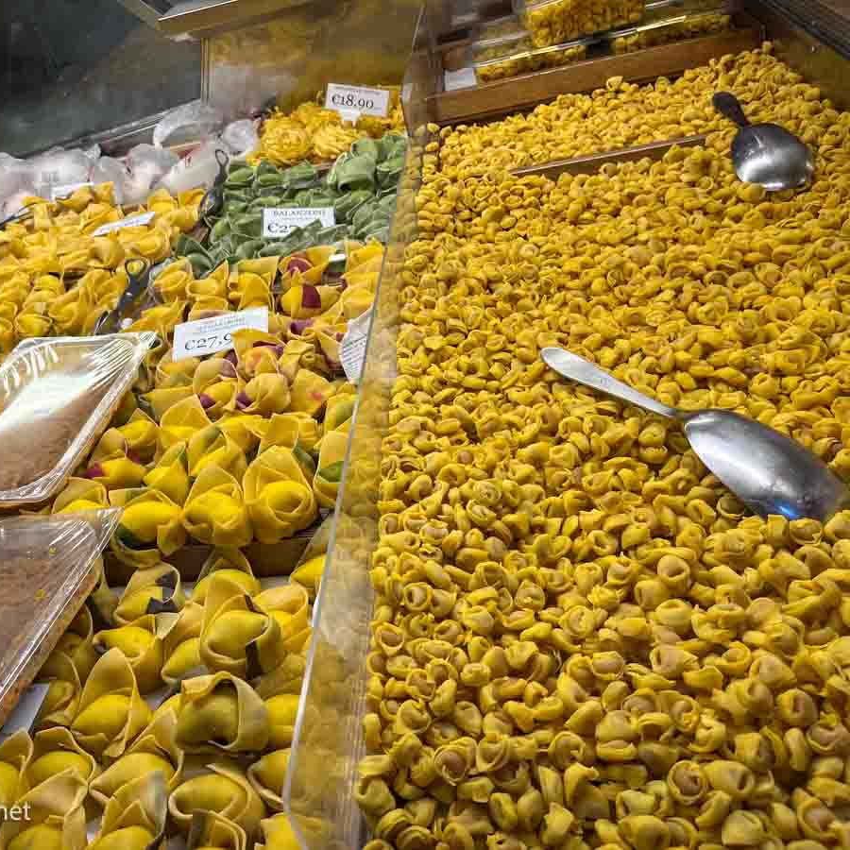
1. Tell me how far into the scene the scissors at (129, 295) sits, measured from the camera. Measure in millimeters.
1327 millimeters
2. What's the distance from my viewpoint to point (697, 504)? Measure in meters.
0.782 meters
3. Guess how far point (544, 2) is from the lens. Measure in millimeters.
1483 millimeters
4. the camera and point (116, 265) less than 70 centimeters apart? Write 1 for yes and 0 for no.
0
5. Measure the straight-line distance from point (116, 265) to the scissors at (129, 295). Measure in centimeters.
9.4 centimeters
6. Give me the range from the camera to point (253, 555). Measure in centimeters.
94.9 centimeters
